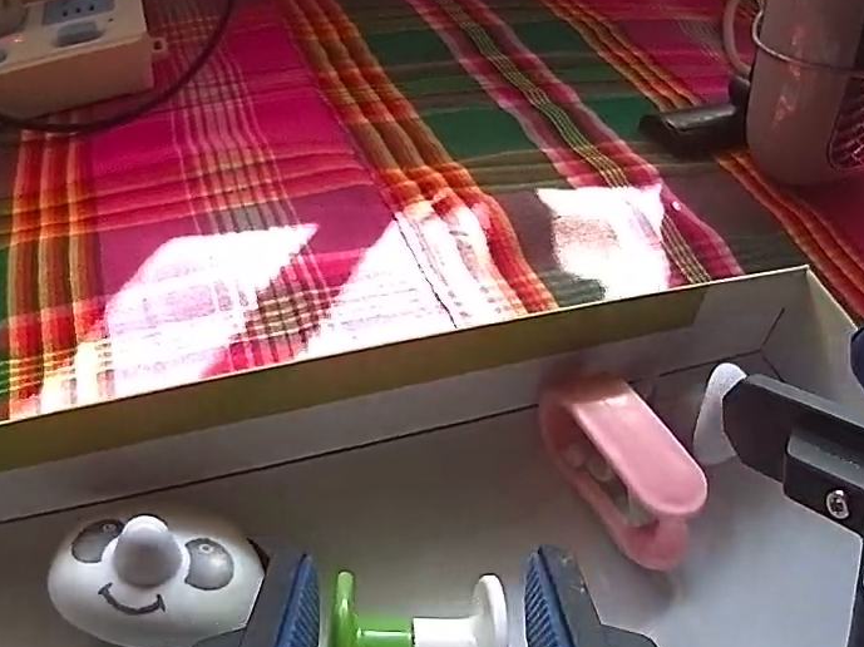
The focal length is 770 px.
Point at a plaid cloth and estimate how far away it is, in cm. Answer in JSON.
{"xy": [401, 152], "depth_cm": 27.7}
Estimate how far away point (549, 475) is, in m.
0.185
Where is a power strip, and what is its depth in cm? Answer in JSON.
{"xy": [80, 50], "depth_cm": 27.0}
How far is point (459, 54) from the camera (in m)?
0.332
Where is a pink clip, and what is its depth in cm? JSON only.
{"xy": [610, 447], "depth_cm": 16.5}
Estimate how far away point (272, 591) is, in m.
0.106
